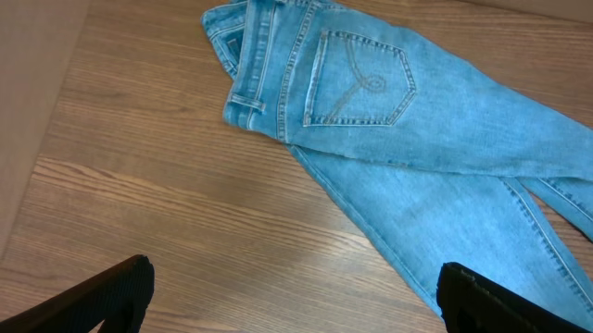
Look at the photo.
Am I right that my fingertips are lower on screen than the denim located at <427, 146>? yes
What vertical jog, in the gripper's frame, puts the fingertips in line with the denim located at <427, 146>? down by 8.2 centimetres
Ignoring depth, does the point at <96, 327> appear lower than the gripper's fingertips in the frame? yes
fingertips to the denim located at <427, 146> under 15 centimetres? no
